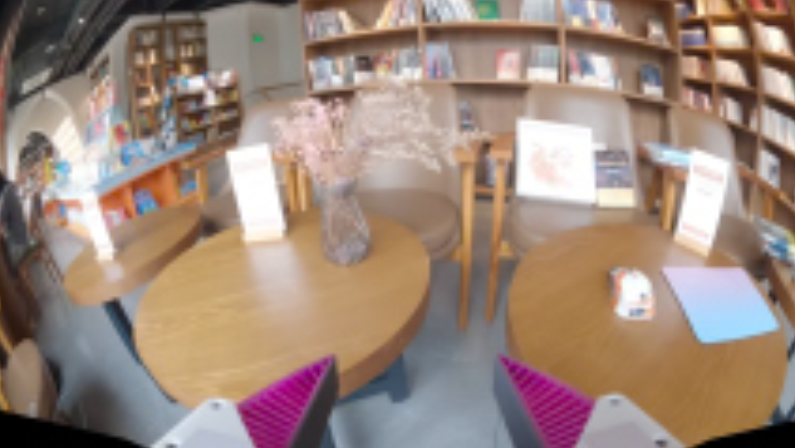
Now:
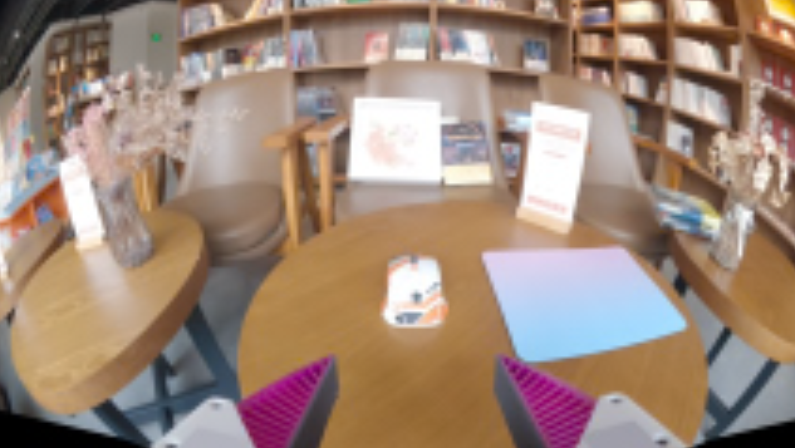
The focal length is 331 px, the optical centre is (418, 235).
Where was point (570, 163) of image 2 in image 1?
[714, 200]
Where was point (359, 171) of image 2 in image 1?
[525, 187]
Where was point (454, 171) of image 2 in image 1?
[604, 194]
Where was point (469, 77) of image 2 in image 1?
[612, 105]
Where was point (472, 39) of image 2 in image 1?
[598, 63]
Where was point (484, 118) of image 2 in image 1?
[626, 146]
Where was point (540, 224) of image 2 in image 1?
[690, 246]
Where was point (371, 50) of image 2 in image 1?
[503, 68]
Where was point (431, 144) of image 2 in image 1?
[585, 168]
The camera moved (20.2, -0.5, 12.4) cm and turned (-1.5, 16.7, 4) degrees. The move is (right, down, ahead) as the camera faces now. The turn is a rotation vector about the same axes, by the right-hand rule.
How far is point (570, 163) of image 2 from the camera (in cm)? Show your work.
Match in image 1: (714, 200)
Lens distortion: too large to triangulate
Estimated depth: about 49.6 cm
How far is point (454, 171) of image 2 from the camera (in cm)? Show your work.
Match in image 1: (604, 194)
Lens distortion: too large to triangulate
Estimated depth: about 100.1 cm
